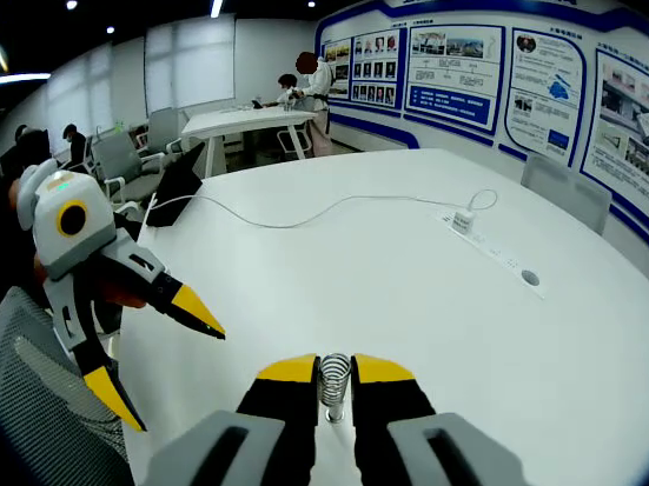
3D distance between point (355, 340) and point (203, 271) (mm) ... 235
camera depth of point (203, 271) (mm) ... 333
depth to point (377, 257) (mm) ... 366
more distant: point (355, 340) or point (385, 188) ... point (385, 188)
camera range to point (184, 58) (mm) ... 2730
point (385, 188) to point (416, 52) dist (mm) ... 2549
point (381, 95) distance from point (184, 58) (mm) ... 3258
